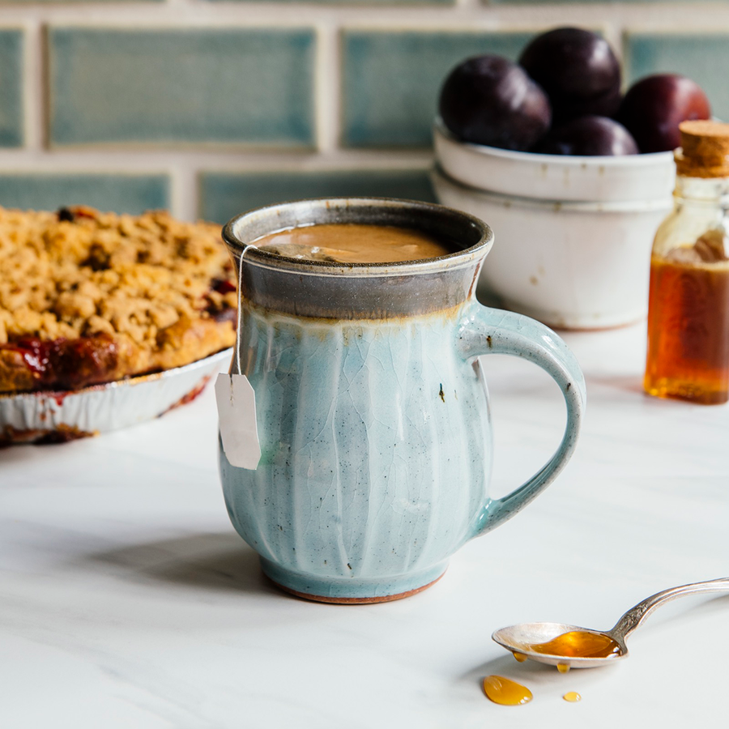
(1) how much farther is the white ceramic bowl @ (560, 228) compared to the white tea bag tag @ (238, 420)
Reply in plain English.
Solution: Close to 24.6 cm.
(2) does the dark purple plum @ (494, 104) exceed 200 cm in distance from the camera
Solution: no
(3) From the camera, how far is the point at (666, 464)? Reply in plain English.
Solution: It's 59.4 cm away.
